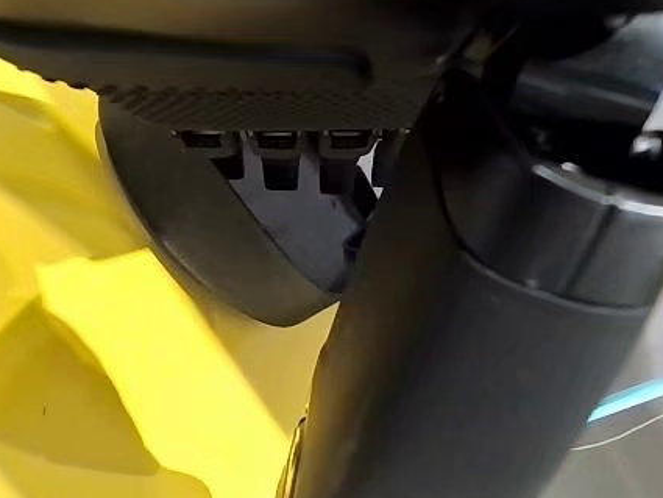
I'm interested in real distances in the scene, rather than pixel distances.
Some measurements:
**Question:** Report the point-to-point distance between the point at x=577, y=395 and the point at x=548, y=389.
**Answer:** 0.5 cm

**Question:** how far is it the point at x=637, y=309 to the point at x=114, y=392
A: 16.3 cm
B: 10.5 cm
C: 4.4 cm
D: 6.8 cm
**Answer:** A

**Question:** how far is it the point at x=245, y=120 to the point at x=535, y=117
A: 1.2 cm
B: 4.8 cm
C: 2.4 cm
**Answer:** B

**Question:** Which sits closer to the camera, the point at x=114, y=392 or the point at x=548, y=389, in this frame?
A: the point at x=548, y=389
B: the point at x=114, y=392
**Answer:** A

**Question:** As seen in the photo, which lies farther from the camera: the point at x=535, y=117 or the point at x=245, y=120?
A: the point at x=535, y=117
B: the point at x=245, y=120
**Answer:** B

